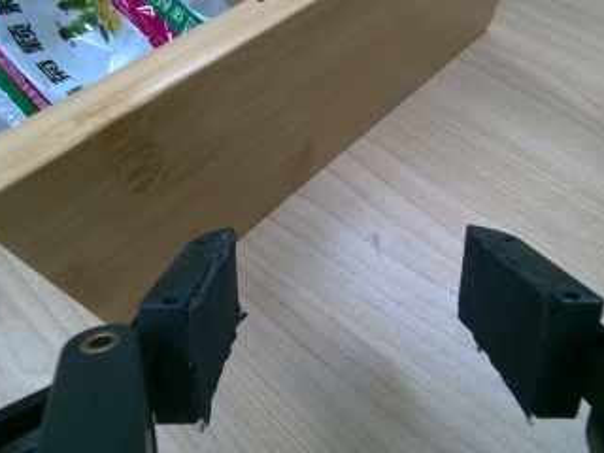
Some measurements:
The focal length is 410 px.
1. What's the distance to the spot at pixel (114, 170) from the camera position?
Roughly 3.6 in.
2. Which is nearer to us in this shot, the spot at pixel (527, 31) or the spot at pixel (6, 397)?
The spot at pixel (6, 397).
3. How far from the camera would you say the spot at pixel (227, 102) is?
Roughly 4.1 in.
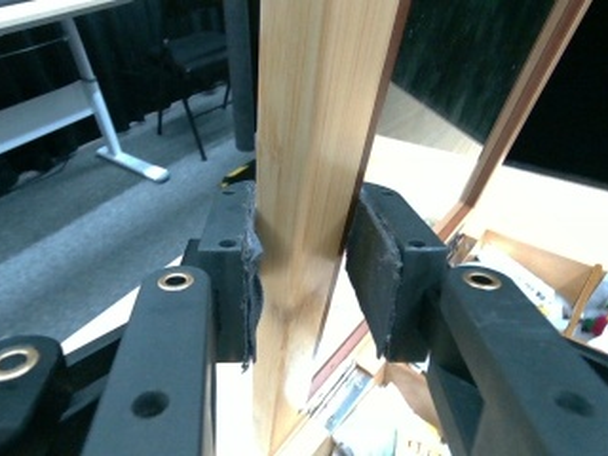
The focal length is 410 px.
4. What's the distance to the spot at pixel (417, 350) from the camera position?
Roughly 3.5 in.
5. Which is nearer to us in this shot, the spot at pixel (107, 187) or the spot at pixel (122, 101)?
The spot at pixel (107, 187).
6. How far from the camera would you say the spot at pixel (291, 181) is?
Roughly 3.2 in.
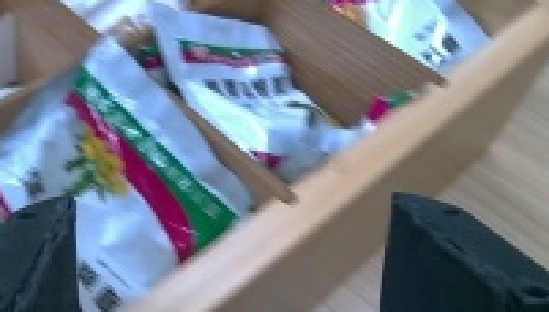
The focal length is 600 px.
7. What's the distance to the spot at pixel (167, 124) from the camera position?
Roughly 6.2 in.
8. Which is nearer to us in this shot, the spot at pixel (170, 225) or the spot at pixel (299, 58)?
The spot at pixel (170, 225).
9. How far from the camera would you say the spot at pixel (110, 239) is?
Roughly 6.2 in.
